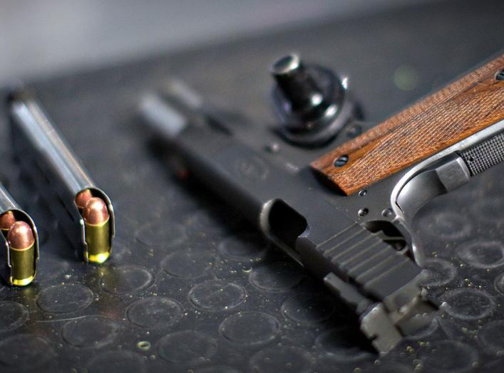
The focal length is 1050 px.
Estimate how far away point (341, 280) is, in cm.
55.9
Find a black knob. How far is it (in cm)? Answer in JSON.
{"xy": [309, 102], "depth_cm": 66.7}
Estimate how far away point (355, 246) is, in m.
0.57
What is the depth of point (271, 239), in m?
0.63
